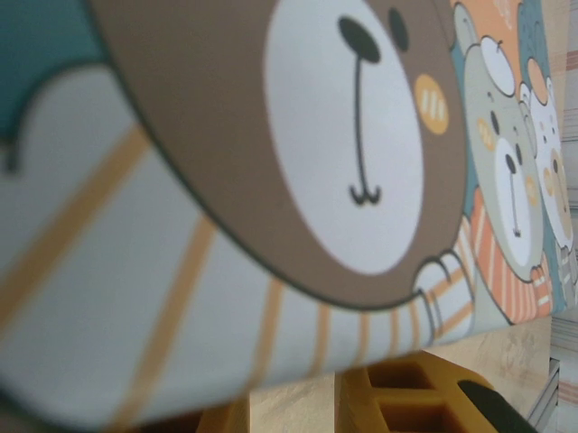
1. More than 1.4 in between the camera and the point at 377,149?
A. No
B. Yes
B
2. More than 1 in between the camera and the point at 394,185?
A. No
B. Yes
B
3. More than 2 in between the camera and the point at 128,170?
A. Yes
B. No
B
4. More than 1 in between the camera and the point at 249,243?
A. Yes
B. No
A
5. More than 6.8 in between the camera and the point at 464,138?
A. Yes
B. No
B
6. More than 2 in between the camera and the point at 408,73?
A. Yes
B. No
A
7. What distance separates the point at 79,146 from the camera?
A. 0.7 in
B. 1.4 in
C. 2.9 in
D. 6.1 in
B
